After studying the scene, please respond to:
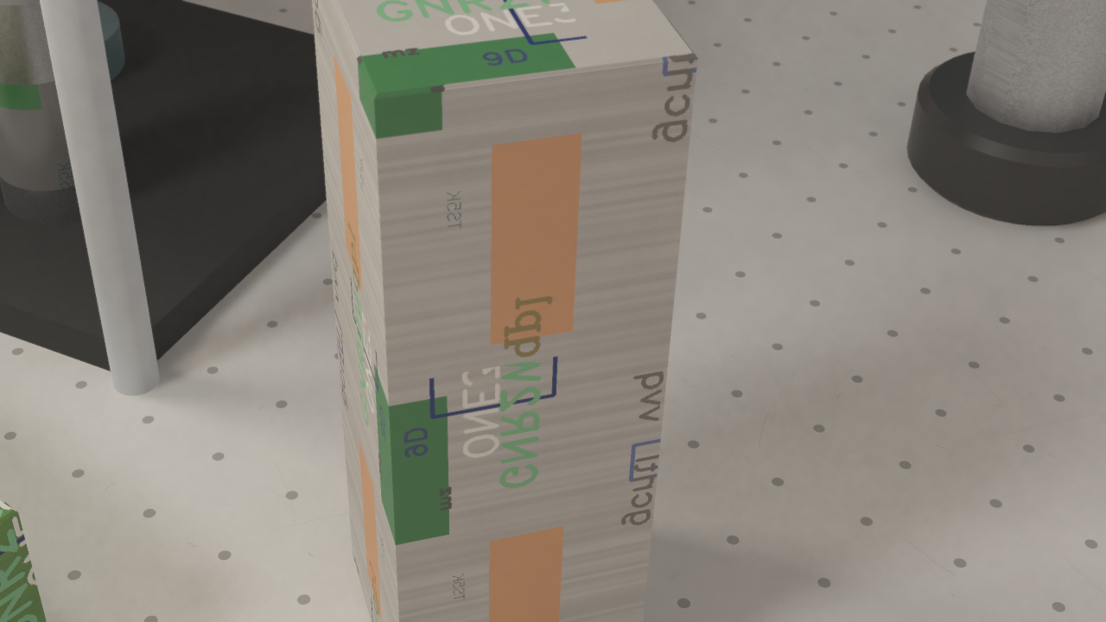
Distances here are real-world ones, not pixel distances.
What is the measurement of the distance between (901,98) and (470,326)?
1.381 ft

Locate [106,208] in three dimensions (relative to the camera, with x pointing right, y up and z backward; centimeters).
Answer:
(-14.0, 3.2, -48.9)

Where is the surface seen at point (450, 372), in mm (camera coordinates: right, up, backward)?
(-23, -14, -351)

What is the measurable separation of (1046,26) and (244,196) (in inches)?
12.48

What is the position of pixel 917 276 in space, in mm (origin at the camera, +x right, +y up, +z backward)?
(141, 14, -605)

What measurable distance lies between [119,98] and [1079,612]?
17.08 inches

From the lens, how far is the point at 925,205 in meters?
0.644

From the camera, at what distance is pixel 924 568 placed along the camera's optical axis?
484 millimetres

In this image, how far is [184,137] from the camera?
640 mm

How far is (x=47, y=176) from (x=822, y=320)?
292 millimetres

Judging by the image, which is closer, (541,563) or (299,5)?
(541,563)

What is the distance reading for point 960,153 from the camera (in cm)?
62.7

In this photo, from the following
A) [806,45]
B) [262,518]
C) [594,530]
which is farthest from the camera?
[806,45]

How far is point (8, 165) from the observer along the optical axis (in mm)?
577

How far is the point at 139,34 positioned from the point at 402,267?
427 millimetres

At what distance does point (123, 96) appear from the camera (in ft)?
2.182

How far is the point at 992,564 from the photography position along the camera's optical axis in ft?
1.594

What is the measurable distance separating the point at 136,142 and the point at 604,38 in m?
0.363

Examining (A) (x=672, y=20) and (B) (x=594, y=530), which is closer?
(B) (x=594, y=530)

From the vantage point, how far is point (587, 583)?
409mm

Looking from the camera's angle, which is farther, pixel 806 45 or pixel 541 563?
pixel 806 45

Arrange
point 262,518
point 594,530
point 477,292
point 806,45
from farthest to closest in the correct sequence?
1. point 806,45
2. point 262,518
3. point 594,530
4. point 477,292

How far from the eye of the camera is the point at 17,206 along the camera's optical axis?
1.930 ft
